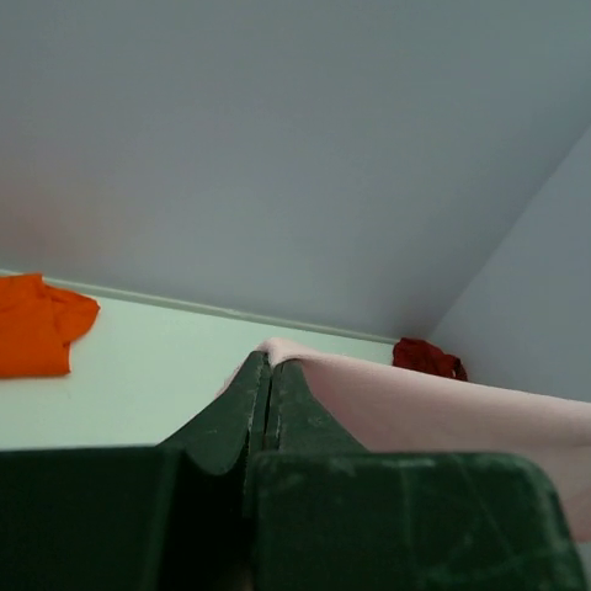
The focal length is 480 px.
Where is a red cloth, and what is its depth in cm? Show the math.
Position in the image: (414, 353)
Endpoints: (393, 349), (461, 365)
Size in the image = √((461 - 393)² + (365 - 349)²) = 70 px
Real size ≈ 17.0 cm
Distance from the camera = focal length × real size / size in the image = 480 × 17.0 / 70 = 116.6 cm
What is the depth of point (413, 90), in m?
0.833
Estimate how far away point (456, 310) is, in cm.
122.9
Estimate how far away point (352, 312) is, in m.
1.153
